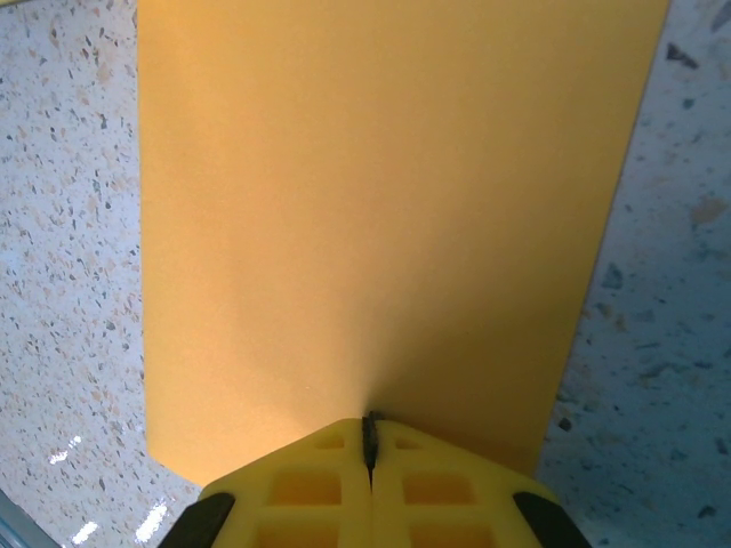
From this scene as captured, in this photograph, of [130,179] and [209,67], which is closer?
[209,67]

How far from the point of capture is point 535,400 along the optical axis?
7.4cm

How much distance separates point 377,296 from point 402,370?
0.049 ft

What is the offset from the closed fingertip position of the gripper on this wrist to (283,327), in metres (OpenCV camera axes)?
(-0.019, -0.024, 0.004)

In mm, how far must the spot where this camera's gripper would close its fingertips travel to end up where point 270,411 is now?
29

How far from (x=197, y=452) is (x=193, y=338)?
0.123ft

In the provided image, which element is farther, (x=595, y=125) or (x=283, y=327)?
(x=283, y=327)

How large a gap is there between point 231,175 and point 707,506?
0.10m

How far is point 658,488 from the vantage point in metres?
0.07

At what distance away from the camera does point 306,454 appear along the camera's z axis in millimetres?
74

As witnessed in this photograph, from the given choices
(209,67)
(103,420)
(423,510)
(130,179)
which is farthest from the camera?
(103,420)

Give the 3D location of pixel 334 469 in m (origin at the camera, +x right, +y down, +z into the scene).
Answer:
(-0.005, 0.030, 0.071)

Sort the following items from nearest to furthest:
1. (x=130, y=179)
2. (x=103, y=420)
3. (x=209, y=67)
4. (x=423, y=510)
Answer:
(x=423, y=510) < (x=209, y=67) < (x=130, y=179) < (x=103, y=420)

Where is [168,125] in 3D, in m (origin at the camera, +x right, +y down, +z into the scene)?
(-0.044, -0.034, 0.099)

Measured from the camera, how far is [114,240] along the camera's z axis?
4.76 inches

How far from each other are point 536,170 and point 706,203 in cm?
2.1

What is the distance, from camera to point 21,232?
0.15m

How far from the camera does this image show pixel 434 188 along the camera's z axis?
0.239 ft

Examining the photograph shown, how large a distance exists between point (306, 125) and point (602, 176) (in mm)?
50

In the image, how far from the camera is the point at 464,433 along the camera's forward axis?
0.271 ft

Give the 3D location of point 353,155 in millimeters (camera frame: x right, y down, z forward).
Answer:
(-2, -22, 78)

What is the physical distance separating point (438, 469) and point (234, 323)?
0.06 meters

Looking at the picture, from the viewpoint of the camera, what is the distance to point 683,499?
67 millimetres

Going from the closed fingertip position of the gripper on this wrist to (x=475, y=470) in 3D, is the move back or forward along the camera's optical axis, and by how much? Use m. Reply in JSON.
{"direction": "back", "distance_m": 0.024}

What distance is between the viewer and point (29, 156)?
0.13m

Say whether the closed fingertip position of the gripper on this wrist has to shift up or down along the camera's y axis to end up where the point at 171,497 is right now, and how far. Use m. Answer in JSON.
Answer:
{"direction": "down", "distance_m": 0.035}

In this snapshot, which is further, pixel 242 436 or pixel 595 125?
pixel 242 436
